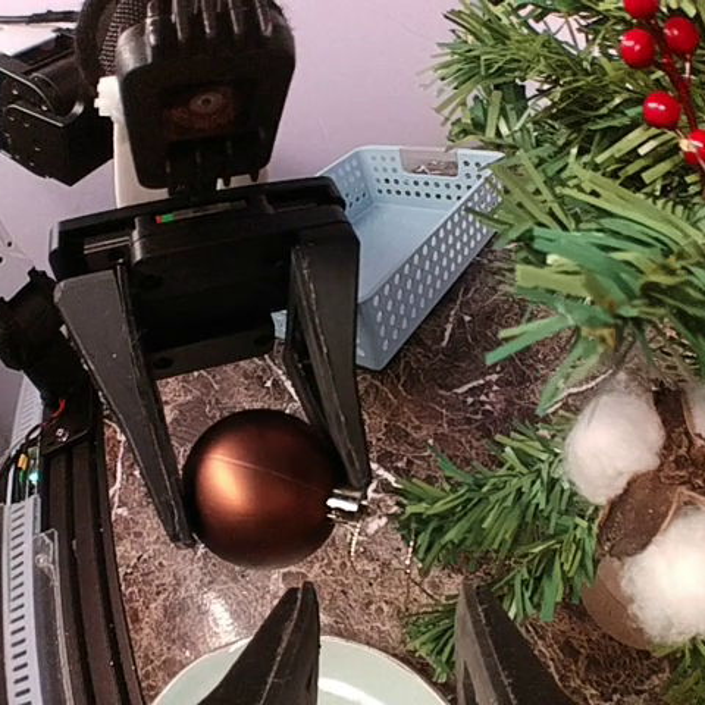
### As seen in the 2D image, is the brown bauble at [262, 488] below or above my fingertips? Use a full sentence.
In the 2D image, the brown bauble at [262, 488] is above the fingertips.

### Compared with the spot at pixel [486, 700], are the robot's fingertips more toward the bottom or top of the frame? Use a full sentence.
The robot's fingertips are nearer the top of the frame than the spot at pixel [486, 700].

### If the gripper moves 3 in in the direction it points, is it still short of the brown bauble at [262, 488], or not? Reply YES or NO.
NO

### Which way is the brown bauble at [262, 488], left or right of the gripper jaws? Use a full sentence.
Horizontally, the brown bauble at [262, 488] is offset from the gripper to the left.

